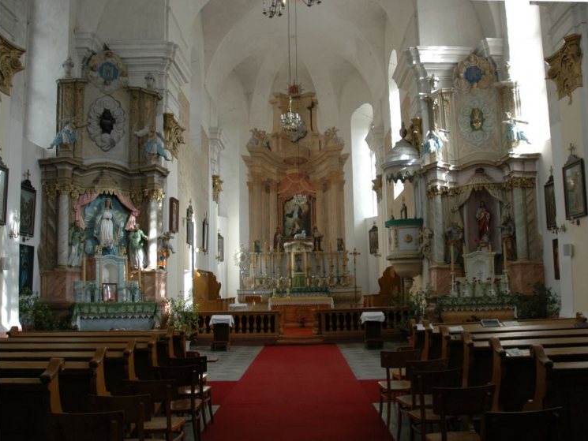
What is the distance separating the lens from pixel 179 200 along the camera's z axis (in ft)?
54.7

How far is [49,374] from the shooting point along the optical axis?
3699 millimetres

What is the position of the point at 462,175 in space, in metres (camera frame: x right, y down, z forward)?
(4.22, -1.13, 14.85)

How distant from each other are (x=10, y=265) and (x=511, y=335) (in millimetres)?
7616

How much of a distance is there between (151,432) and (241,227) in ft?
69.9

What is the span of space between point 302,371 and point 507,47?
9.76 metres

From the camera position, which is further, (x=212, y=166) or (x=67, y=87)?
(x=212, y=166)

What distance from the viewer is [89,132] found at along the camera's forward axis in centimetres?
1406

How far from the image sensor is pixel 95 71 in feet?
47.3

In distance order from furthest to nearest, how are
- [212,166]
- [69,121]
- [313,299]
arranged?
[212,166] > [313,299] > [69,121]

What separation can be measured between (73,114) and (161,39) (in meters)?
3.09

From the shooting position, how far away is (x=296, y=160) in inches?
1041

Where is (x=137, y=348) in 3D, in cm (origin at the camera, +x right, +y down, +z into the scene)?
(-158, 129, 598)

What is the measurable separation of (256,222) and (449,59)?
12496mm

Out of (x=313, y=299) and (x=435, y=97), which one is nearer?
(x=435, y=97)

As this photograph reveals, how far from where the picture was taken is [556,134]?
11.1 m

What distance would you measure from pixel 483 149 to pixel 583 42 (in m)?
5.23

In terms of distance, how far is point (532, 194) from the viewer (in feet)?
45.4

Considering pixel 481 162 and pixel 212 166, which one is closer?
pixel 481 162

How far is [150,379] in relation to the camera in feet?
19.4

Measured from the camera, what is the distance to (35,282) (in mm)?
12641

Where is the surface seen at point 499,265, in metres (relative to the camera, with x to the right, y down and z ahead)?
(4.96, 1.08, 14.27)

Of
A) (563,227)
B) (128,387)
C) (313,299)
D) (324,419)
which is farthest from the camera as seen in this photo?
(313,299)
